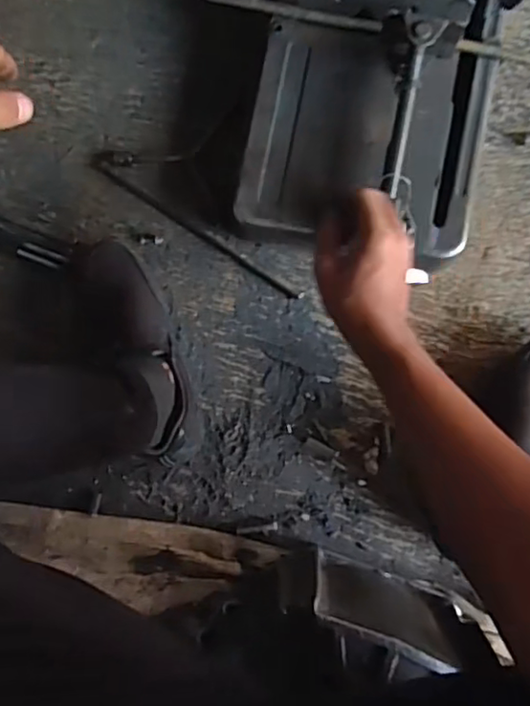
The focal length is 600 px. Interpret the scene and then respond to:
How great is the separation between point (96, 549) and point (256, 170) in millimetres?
470

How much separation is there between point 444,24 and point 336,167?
0.549 feet

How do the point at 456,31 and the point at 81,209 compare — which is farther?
the point at 81,209

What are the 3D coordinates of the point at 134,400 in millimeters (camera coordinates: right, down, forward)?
(-125, 46, 569)

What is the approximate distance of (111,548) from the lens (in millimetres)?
695

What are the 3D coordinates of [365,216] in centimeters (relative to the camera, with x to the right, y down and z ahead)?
(7.9, -10.7, 47.8)

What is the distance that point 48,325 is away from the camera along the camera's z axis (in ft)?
2.349

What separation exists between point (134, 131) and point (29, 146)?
0.136m

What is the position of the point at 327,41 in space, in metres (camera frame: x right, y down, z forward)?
(0.068, -0.342, 0.662)

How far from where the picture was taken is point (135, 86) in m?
0.737

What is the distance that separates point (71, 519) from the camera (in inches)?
27.77

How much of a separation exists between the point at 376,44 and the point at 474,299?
0.303 meters

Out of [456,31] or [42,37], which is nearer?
[456,31]

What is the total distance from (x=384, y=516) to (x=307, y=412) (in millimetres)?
145

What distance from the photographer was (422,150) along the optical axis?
2.135ft

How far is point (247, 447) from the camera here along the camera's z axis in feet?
2.329

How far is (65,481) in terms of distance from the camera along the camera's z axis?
717 mm

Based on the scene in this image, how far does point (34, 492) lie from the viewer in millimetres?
707

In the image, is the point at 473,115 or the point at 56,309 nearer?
the point at 473,115

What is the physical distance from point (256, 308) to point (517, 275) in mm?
299

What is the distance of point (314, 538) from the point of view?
69.7 cm
